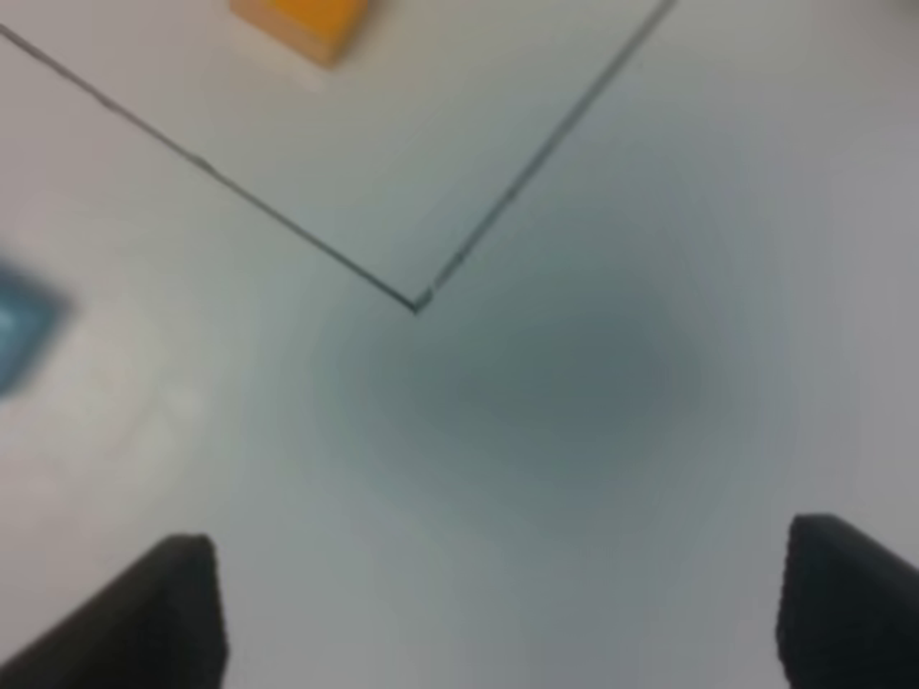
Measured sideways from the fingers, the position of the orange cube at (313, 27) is 4.8 centimetres to the left.
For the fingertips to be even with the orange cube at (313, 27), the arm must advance 23.2 centimetres.
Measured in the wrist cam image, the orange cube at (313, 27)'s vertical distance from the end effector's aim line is 5.7 centimetres up.
